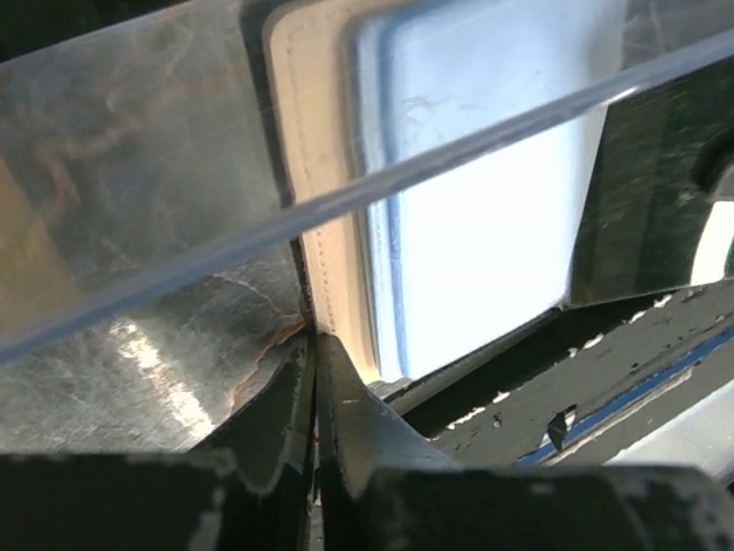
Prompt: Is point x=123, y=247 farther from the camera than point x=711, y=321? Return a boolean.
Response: False

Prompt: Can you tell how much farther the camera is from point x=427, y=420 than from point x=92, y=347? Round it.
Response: 9cm.

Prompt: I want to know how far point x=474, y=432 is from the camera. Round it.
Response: 22cm.

